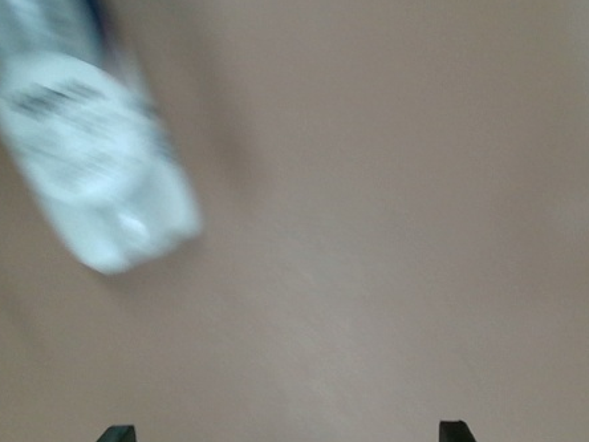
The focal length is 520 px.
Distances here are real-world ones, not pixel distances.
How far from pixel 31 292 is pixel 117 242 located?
74 millimetres

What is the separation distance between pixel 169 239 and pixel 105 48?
4.46 inches

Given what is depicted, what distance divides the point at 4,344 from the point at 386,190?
266 mm

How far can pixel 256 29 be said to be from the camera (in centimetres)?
32.1

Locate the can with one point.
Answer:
[61,109]

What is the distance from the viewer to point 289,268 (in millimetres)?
351

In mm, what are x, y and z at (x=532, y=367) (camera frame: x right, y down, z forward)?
(192, 118, 397)

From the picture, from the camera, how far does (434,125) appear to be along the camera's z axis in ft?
1.15

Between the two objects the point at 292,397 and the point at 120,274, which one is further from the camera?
the point at 292,397

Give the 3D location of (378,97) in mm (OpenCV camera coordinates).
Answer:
(56, -81, 340)

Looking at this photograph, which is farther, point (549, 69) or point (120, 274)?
point (549, 69)

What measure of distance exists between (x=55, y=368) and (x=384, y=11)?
1.027ft

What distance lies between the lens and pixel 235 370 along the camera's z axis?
356mm

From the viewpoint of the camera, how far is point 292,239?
347 mm

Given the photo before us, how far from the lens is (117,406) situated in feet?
1.14

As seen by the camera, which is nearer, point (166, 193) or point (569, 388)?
point (166, 193)

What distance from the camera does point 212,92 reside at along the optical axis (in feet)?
1.06

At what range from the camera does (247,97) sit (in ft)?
1.07
